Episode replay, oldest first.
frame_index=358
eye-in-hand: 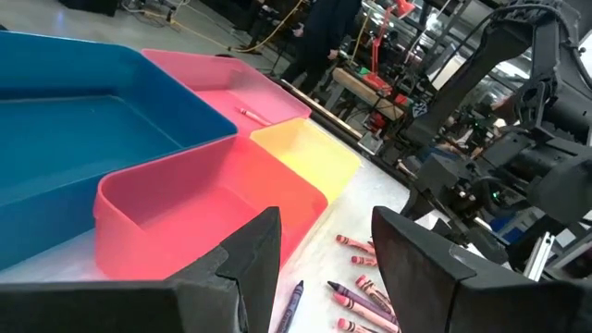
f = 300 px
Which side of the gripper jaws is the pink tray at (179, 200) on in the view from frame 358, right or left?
left
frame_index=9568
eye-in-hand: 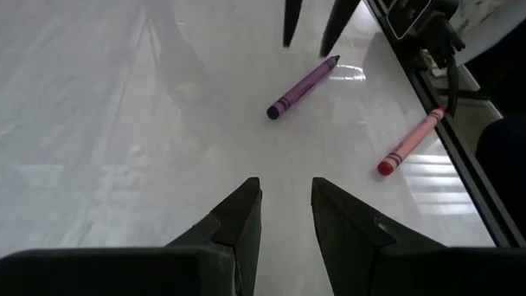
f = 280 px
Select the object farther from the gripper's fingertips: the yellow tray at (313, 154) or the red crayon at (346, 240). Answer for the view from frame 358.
yellow tray
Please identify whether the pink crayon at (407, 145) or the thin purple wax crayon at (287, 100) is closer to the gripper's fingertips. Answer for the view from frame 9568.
thin purple wax crayon
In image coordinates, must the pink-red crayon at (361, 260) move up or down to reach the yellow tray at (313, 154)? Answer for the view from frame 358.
up
